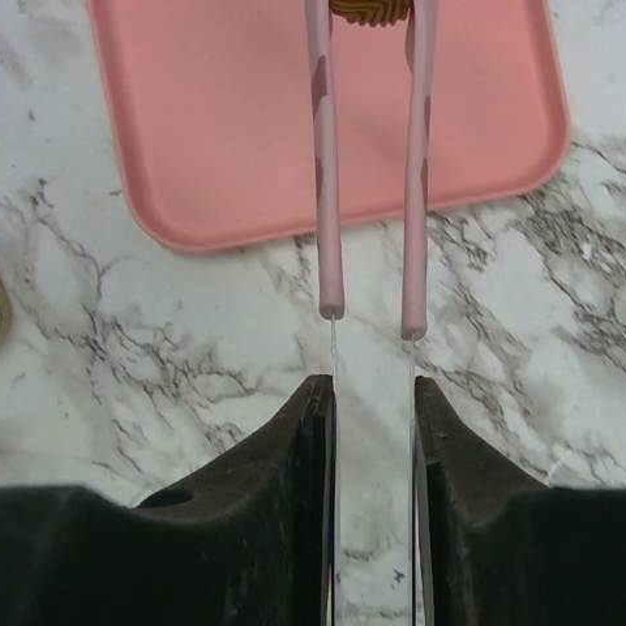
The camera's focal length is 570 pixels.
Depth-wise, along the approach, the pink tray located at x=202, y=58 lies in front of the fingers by 20 cm.
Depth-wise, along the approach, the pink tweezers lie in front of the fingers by 4 cm.
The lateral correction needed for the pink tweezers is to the right.
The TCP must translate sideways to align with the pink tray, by 9 cm to the left.
